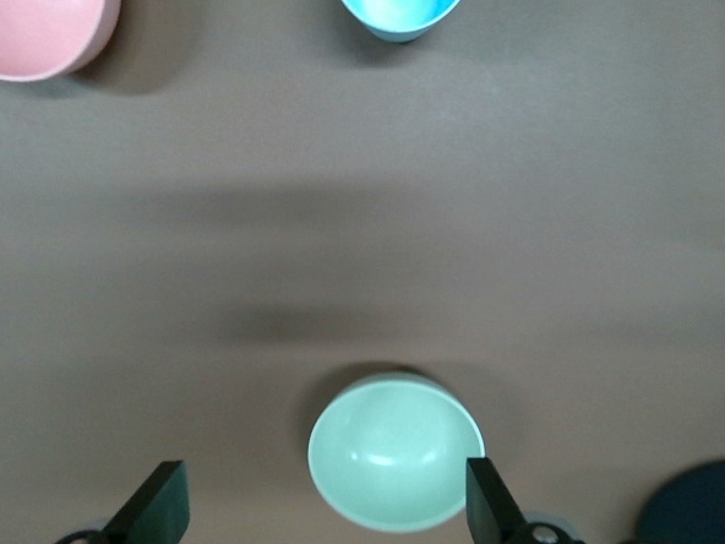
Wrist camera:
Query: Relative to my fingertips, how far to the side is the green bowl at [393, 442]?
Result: About 4.3 centimeters right.
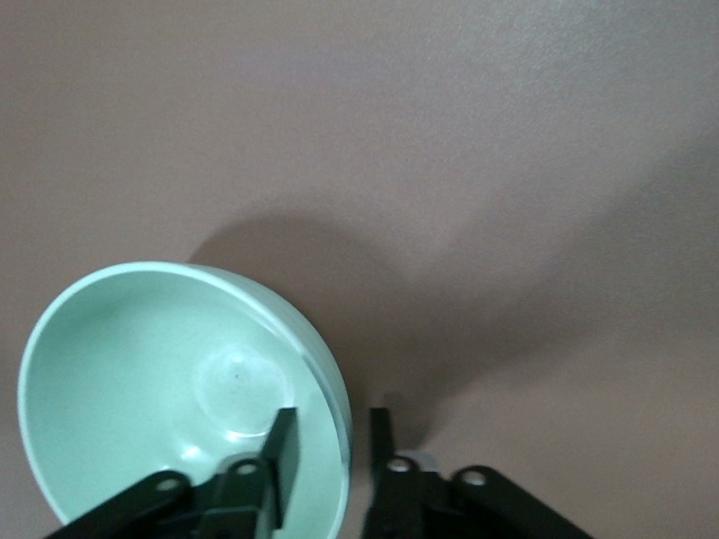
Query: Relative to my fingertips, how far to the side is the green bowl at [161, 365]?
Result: About 7.8 centimeters left.
